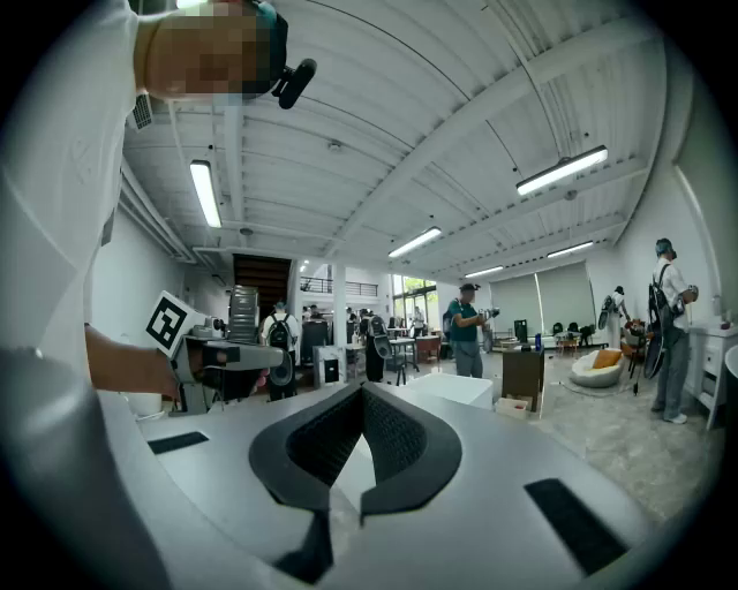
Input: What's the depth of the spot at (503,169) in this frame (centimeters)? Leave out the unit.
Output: 154.9
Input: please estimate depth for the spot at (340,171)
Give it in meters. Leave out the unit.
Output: 1.741
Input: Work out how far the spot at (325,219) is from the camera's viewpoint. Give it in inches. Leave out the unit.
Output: 105.4
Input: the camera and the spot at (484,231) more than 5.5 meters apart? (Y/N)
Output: N
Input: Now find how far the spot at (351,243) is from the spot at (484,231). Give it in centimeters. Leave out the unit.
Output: 257.2
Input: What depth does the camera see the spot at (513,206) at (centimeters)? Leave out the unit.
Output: 215.6
